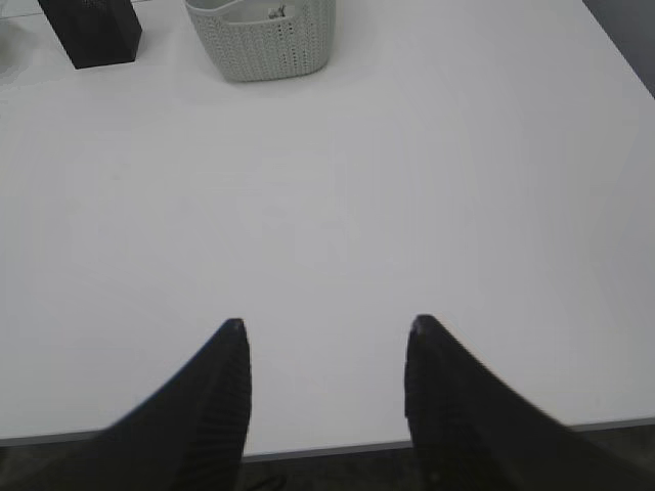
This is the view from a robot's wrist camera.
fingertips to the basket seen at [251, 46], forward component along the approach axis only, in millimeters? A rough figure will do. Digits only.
438
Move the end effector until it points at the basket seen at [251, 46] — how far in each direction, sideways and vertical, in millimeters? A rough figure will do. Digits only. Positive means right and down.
[-65, -28]
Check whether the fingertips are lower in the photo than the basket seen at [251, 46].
yes
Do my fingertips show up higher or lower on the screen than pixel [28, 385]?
higher
